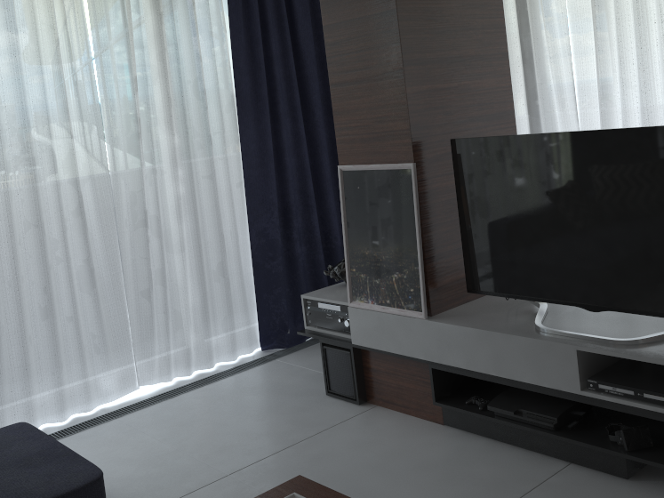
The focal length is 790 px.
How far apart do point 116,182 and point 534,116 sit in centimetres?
250

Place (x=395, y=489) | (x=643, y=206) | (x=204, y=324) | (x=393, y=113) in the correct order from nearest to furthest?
(x=643, y=206), (x=395, y=489), (x=393, y=113), (x=204, y=324)

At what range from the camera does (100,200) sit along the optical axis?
169 inches

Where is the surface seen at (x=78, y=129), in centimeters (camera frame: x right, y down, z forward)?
(-139, -65, 419)

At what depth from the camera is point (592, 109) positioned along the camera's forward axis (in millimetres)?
4493

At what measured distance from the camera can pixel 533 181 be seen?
3.27 meters

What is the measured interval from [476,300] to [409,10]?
140cm

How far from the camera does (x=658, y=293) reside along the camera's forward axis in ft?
9.82

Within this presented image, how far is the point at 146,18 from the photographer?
4450 mm

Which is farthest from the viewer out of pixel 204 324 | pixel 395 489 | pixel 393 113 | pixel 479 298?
pixel 204 324

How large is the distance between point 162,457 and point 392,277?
1.34m

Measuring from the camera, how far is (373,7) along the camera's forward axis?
350 centimetres

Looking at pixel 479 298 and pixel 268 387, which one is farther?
pixel 268 387

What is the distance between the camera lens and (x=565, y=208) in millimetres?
3189

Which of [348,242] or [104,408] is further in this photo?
[104,408]

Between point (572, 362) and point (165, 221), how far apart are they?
98.7 inches

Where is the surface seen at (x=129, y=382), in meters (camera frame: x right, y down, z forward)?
(-1.15, 0.75, 4.52)

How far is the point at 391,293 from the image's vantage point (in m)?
3.75

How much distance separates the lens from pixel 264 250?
5079mm

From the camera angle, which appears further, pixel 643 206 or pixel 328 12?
pixel 328 12

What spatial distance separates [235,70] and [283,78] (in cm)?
39

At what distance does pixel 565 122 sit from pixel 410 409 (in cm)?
193

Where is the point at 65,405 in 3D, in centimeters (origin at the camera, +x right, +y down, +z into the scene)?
(-142, 83, 424)
